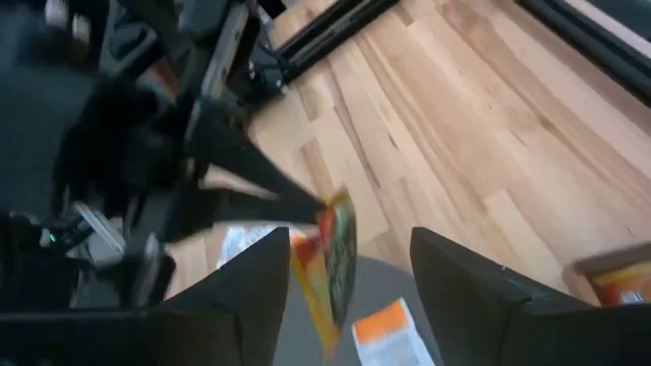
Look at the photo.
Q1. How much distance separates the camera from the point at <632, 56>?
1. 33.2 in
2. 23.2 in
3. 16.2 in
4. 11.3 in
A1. 4

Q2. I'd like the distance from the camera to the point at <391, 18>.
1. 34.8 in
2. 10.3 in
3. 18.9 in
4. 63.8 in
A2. 3

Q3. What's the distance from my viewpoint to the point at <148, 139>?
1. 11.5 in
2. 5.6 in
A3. 2

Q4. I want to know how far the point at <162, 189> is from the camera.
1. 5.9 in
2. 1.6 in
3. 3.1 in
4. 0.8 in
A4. 1

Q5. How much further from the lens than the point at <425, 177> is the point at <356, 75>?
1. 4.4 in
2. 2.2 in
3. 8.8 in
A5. 1

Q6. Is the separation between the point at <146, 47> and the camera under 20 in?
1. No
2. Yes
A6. 1

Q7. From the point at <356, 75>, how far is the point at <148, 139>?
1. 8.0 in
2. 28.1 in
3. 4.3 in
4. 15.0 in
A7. 4

